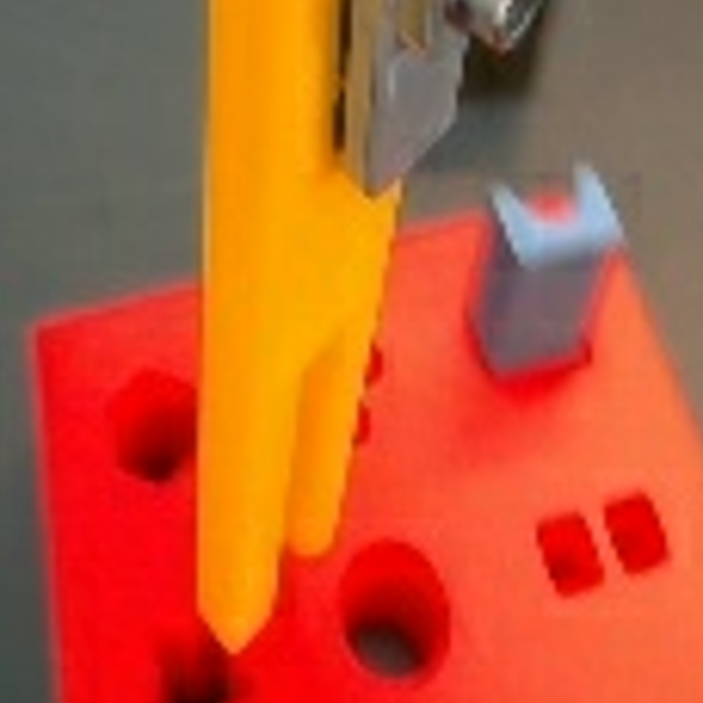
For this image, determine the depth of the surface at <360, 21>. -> Around 12.7 cm
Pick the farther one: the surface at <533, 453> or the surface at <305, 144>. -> The surface at <533, 453>
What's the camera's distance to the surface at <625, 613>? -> Around 32.7 cm
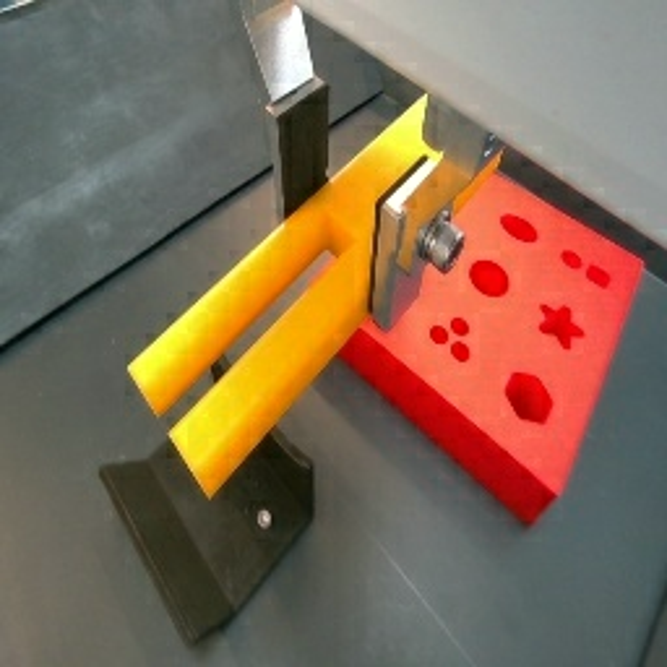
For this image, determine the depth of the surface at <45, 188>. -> Around 40.1 cm
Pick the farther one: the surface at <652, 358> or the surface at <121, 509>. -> The surface at <652, 358>
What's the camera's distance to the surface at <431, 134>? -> Around 11.6 cm
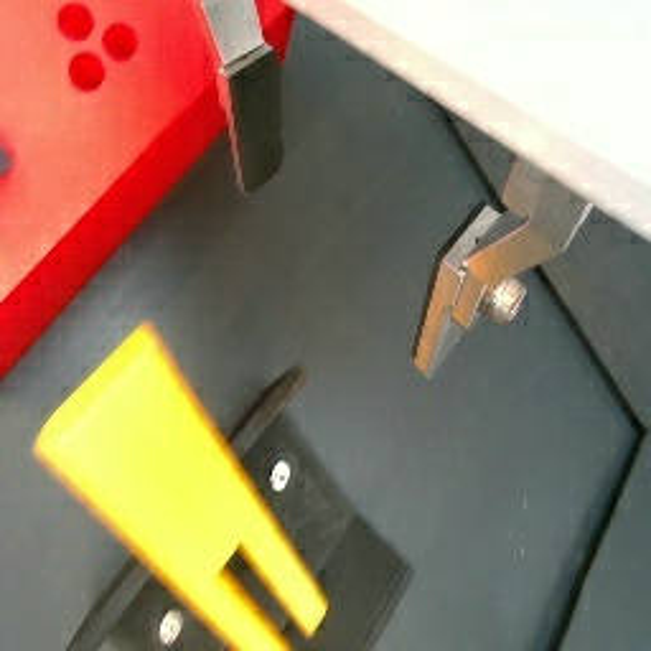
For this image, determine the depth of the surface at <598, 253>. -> Around 29.3 cm
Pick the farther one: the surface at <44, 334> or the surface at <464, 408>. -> The surface at <464, 408>
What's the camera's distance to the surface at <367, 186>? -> Around 28.1 cm
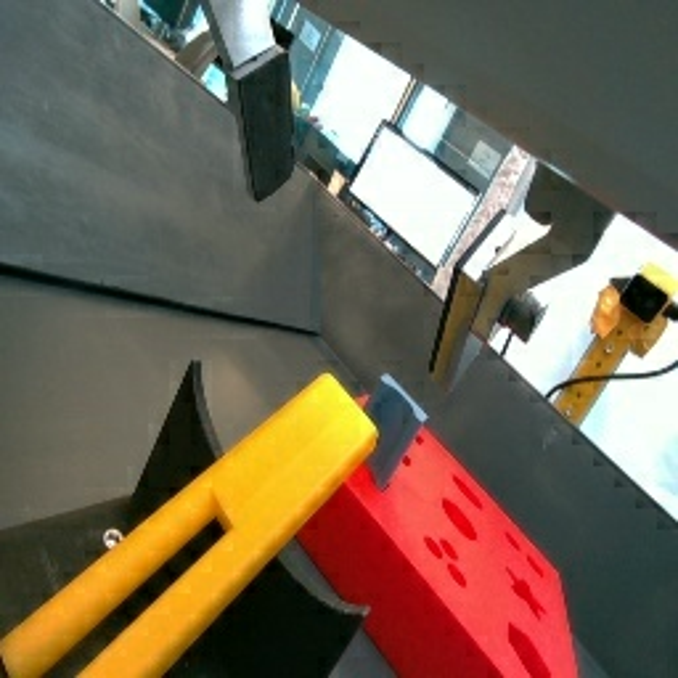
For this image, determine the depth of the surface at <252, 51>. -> Around 13.6 cm
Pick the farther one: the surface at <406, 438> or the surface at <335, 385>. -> The surface at <406, 438>
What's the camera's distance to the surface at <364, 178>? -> Around 251.1 cm
